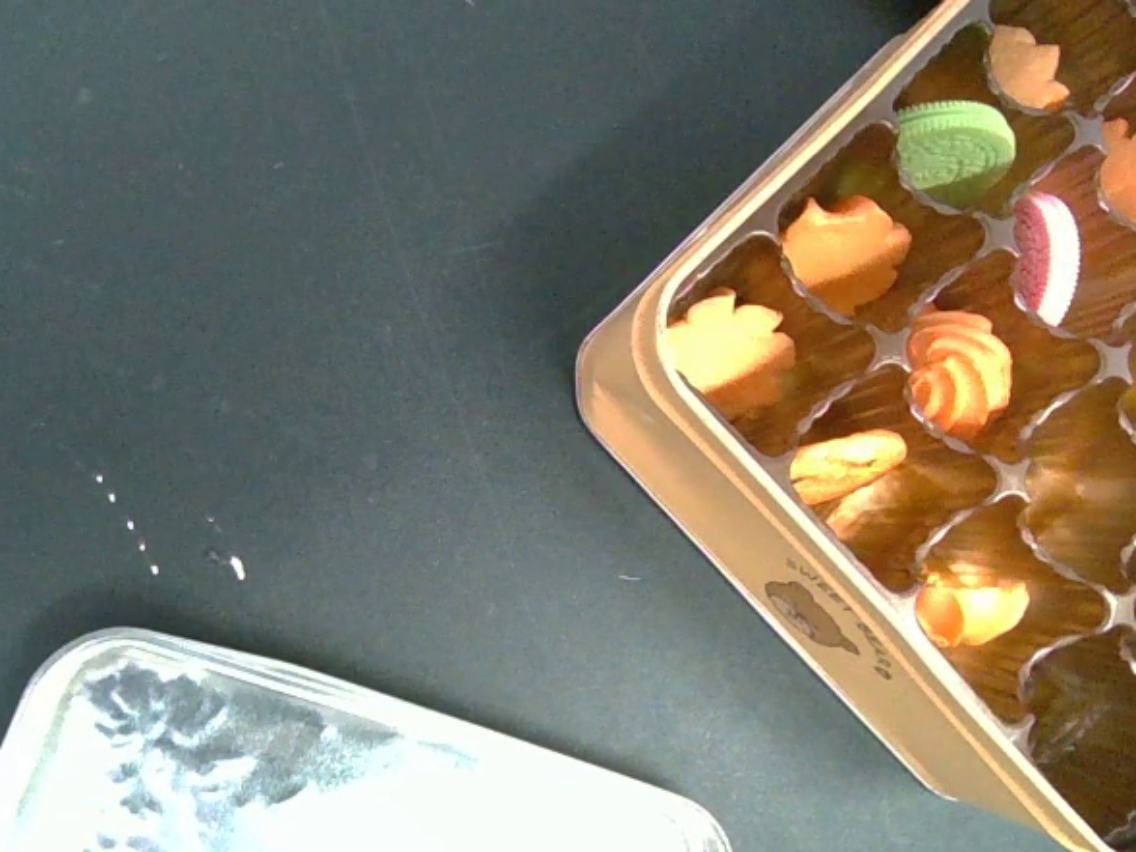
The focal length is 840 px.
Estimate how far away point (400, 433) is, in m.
0.23
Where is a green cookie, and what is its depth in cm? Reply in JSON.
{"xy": [953, 143], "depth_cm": 21.6}
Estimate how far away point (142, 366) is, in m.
0.21
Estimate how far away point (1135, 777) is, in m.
0.21
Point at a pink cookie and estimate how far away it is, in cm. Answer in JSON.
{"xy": [1044, 223], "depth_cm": 21.4}
